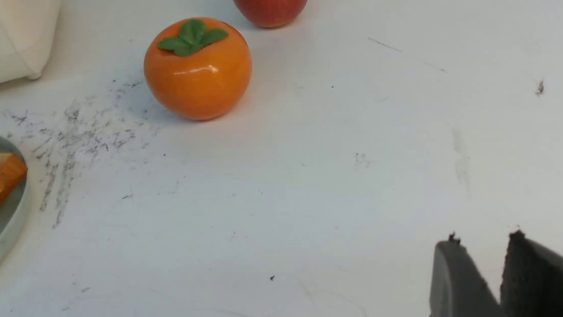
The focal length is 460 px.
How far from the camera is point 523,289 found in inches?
3.74

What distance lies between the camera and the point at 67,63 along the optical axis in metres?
0.480

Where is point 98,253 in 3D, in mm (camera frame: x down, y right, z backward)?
(59, -114, -293)

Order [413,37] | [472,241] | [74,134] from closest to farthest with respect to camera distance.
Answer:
[472,241] → [74,134] → [413,37]

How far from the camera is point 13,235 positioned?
1.013 ft

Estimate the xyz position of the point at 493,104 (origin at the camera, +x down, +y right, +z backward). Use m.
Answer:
(-0.041, 0.160, -0.341)

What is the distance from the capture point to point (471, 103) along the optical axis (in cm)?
34.6

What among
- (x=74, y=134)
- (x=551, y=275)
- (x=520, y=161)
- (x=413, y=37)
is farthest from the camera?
(x=413, y=37)

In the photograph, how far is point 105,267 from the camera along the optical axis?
284mm

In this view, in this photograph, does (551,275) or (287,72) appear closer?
(551,275)

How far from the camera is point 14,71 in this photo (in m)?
0.431

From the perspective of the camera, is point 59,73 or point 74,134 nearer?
point 74,134

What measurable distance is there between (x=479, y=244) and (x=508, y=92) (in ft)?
0.494

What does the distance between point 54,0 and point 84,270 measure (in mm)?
365

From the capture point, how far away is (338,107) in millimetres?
365

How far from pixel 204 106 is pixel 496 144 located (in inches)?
8.35

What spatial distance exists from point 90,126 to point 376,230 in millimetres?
257

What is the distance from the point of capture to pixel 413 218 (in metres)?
0.275

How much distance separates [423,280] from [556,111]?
17.8 cm

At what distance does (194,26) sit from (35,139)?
0.162 metres

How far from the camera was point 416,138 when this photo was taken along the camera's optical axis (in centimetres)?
32.6

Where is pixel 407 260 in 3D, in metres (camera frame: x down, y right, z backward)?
(0.058, 0.071, -0.255)

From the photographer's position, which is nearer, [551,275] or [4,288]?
[551,275]
